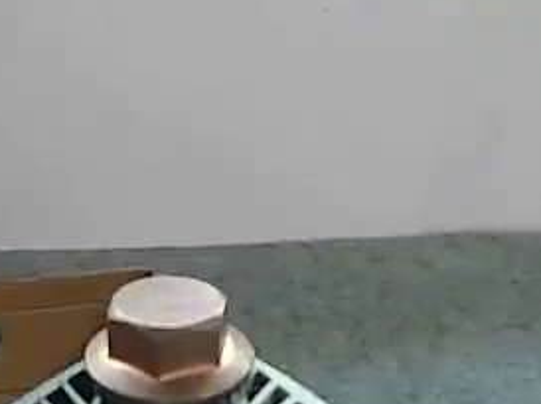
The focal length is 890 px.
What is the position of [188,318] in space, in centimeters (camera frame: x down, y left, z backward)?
(1.4, 1.0, -10.6)

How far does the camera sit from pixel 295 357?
1.571ft

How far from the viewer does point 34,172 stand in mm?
460

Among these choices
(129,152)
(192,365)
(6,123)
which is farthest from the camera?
(129,152)

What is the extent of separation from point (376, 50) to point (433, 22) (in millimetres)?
37

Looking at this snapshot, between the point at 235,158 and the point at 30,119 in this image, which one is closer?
the point at 30,119

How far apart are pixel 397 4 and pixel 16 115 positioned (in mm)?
215

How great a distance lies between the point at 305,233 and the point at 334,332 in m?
0.085

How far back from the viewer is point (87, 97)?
0.449 m

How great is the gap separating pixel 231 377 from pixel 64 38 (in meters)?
0.346

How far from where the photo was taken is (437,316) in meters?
0.551

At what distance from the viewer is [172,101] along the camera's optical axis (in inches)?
18.59

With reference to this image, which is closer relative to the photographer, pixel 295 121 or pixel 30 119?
pixel 30 119

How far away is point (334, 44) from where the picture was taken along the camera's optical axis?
1.633ft

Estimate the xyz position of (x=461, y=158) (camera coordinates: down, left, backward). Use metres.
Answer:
(-0.028, -0.123, -0.595)

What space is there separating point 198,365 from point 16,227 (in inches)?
15.38

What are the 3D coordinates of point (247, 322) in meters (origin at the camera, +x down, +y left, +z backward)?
(0.067, 0.013, -0.496)

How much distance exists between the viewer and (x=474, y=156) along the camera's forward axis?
0.600 meters

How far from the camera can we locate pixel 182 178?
0.506 metres

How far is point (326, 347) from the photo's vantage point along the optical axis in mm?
495

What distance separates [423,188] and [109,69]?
24.3 cm

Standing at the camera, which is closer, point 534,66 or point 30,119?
point 30,119

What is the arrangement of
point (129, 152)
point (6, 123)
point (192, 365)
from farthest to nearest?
point (129, 152), point (6, 123), point (192, 365)
